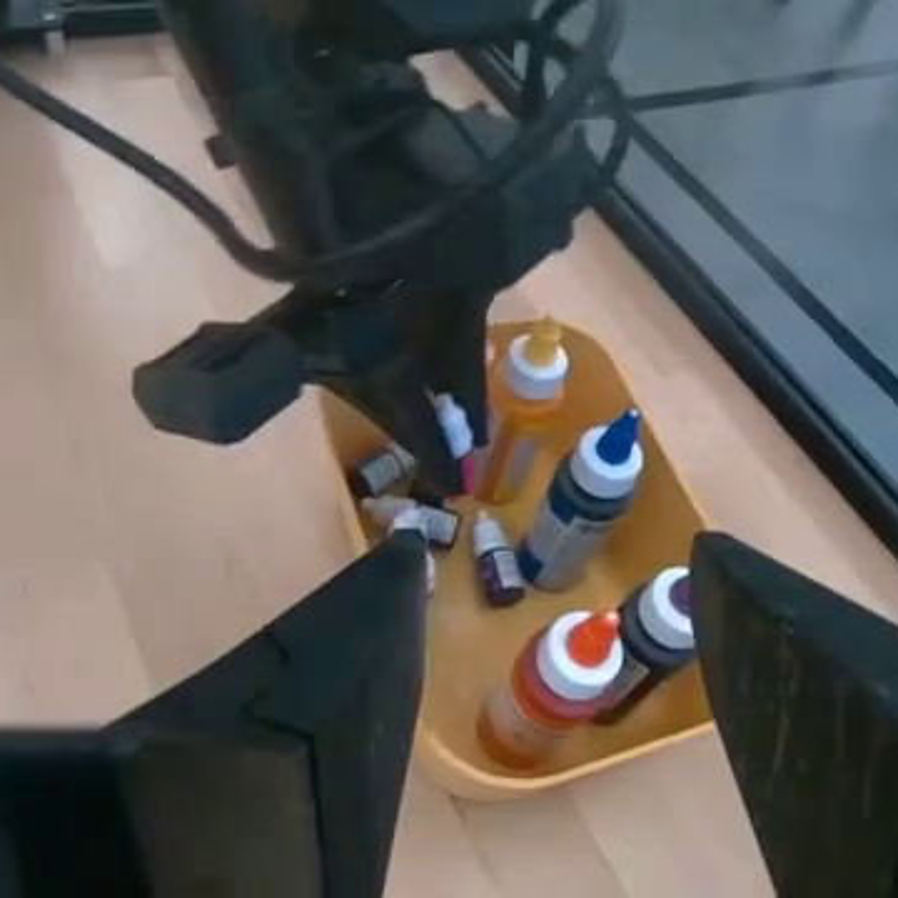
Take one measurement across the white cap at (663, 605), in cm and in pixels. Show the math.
True size ≈ 2.7 cm
Edges: (660, 573), (668, 647)
Apparent size = sqrt((668 - 660)^2 + (647 - 573)^2) = 74 px
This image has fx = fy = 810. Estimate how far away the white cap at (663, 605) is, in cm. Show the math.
Distance from the camera = focal length * true size / apparent size = 810 * 2.7 / 74 = 29.6 cm
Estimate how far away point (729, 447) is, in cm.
48.1
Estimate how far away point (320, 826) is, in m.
0.067
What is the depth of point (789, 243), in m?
2.207
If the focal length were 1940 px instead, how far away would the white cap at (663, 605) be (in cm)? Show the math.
Distance from the camera = focal length * true size / apparent size = 1940 * 2.7 / 74 = 70.8 cm
